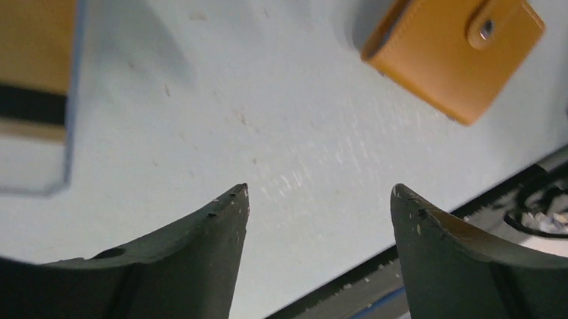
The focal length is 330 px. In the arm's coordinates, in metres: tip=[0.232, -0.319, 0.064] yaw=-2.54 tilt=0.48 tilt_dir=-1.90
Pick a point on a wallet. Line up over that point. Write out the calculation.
Wallet: pixel (451, 43)
Going straight down, the gripper lands at: (283, 134)
Error right in the picture ~ 0.094 m
Error up in the picture ~ 0.048 m
Picture right, in the arm's axes = (cos(yaw), sin(yaw)) = (cos(-2.54), sin(-2.54)) = (-0.824, -0.566)
Picture up, in the arm's axes = (-sin(yaw), cos(yaw)) = (0.566, -0.824)
Move = error right * picture right + error up * picture up = 0.094 * (-0.824, -0.566) + 0.048 * (0.566, -0.824) = (-0.050, -0.093) m
New position = tip + move = (0.232, -0.319) + (-0.050, -0.093) = (0.182, -0.412) m
Length of the move = sqrt((-0.050)**2 + (-0.093)**2) = 0.106 m
Lined up to begin with (within 0.02 m)? 0.106 >= 0.02, so no
